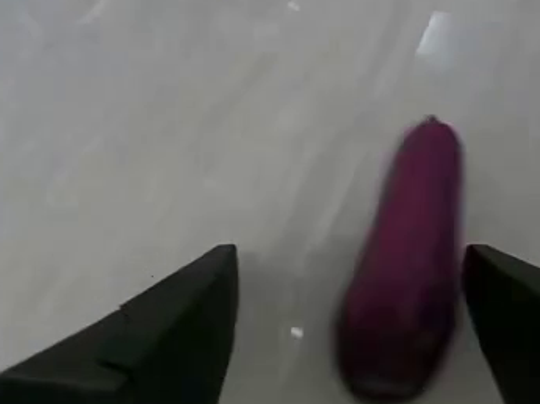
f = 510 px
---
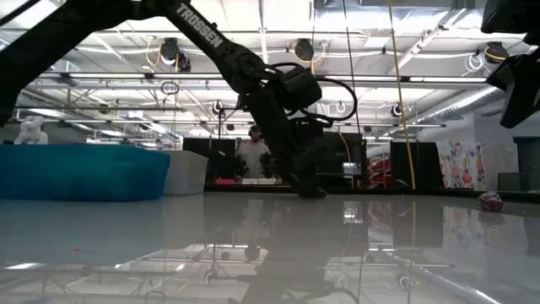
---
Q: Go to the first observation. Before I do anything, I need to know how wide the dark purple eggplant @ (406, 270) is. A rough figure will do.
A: 21 millimeters.
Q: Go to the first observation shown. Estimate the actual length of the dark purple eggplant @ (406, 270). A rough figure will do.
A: 59 millimeters.
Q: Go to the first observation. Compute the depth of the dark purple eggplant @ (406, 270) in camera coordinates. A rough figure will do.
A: 101 millimeters.
